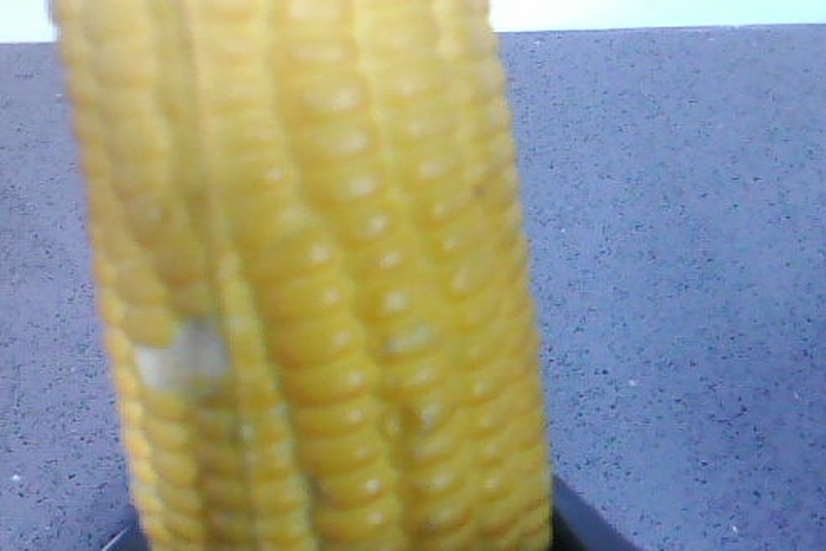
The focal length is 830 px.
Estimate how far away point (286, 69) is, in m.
0.08
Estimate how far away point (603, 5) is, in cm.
54.8
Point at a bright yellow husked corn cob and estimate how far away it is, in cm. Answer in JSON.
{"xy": [292, 123], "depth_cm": 7.7}
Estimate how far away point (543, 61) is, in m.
0.55
